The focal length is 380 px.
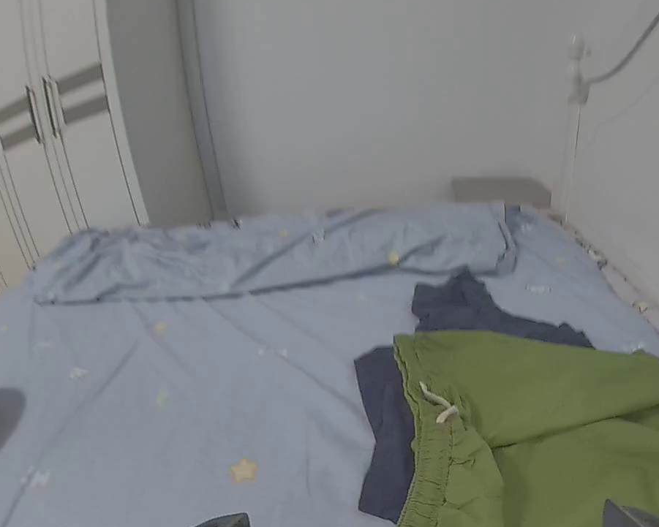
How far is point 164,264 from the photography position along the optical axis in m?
0.979

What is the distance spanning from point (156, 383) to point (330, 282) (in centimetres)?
41.0

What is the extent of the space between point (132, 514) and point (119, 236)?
1103 mm

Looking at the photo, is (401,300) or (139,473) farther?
(401,300)

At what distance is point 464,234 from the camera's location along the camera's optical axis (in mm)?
850

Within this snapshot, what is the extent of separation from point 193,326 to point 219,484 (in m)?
0.405

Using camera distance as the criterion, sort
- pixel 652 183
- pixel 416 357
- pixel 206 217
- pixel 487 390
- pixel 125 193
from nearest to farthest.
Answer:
pixel 487 390
pixel 416 357
pixel 652 183
pixel 125 193
pixel 206 217

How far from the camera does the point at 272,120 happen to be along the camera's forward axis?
1763 mm

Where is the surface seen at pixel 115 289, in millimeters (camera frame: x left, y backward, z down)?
(562, -955, 52)

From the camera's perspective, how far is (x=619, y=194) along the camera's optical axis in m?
0.729

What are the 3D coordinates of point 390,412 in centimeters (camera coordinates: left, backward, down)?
(-7.4, -45.2, 18.9)

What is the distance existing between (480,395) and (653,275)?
0.524 meters

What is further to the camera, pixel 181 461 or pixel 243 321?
pixel 243 321

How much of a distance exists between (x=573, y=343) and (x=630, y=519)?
53.5cm

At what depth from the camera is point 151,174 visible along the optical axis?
1512mm

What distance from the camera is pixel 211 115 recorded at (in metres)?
1.797

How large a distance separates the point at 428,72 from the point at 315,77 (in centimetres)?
48.8

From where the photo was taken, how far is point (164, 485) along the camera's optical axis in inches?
16.16

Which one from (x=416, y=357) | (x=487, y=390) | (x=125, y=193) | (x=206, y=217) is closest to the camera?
(x=487, y=390)

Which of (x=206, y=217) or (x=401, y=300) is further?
(x=206, y=217)

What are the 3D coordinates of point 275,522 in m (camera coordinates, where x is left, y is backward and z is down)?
(0.069, -0.346, 0.268)

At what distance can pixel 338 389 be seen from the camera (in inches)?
20.71

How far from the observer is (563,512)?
245 mm
